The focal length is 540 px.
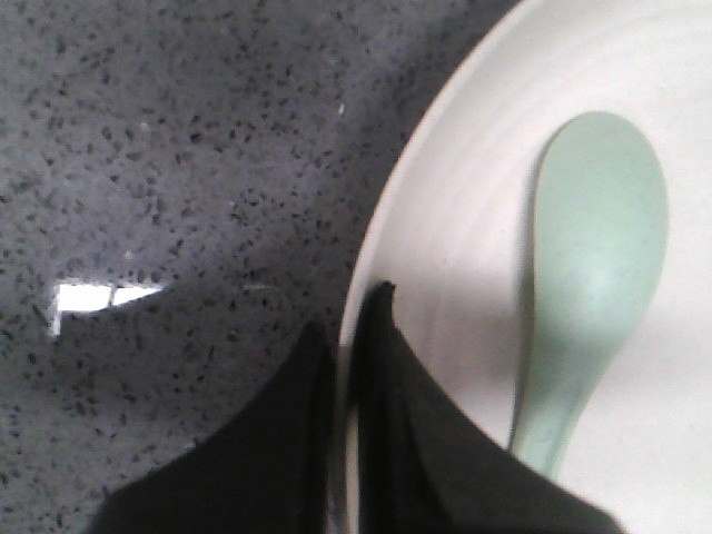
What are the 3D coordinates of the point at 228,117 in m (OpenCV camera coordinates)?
(-0.031, -0.030, 0.132)

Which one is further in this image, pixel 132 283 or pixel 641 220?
pixel 641 220

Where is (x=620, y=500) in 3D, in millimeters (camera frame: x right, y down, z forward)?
(78, 76, 162)

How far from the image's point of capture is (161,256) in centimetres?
13.1

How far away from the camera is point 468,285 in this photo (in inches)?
5.67

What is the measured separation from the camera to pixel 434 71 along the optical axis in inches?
5.50

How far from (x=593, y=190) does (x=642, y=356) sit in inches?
2.03

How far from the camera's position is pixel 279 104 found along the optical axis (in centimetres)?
13.4

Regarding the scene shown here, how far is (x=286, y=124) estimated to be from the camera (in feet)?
0.440

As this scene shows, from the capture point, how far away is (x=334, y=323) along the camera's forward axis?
0.459 feet

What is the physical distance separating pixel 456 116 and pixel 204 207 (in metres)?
0.064

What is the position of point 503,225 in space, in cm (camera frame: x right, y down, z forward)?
(3.9, -0.5, 14.6)

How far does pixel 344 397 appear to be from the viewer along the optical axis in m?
0.111

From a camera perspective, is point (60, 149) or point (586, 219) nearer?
point (60, 149)

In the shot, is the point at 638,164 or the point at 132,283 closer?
the point at 132,283

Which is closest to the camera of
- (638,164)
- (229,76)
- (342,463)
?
(342,463)

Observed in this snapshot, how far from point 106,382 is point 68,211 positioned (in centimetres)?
4.1

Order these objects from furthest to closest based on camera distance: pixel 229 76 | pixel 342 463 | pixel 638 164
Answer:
pixel 638 164 > pixel 229 76 > pixel 342 463

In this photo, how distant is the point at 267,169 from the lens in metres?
0.134

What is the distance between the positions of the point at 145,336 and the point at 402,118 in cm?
8.3

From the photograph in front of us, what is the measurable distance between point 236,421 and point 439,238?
2.95 inches

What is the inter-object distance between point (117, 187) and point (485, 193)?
0.297 ft

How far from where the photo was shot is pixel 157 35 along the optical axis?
0.419 ft
